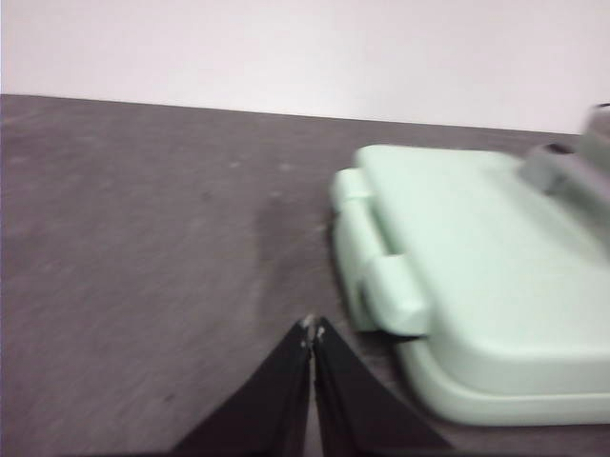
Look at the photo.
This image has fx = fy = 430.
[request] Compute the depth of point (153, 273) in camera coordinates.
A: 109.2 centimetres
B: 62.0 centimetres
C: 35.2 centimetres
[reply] C: 35.2 centimetres
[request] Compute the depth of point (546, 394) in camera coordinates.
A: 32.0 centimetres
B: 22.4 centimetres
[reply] B: 22.4 centimetres
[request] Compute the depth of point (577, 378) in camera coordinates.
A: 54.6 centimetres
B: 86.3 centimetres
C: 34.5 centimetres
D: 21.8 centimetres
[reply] D: 21.8 centimetres
